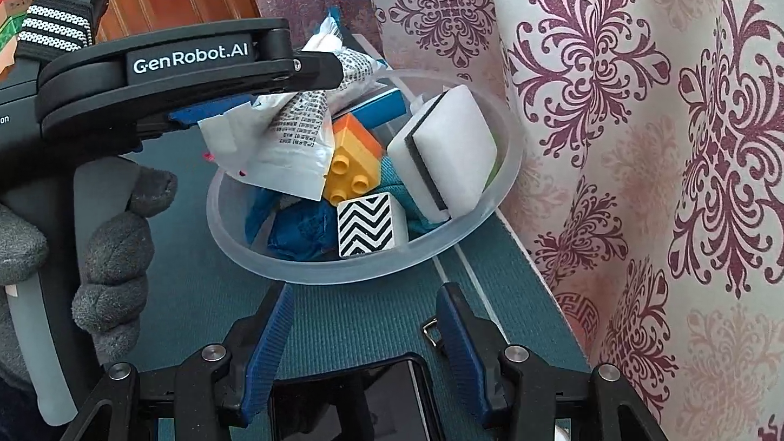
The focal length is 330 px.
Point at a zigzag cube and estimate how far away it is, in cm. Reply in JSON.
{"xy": [372, 223], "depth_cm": 16.4}
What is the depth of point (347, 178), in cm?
17.6
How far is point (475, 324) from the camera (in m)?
0.087
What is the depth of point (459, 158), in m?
0.140
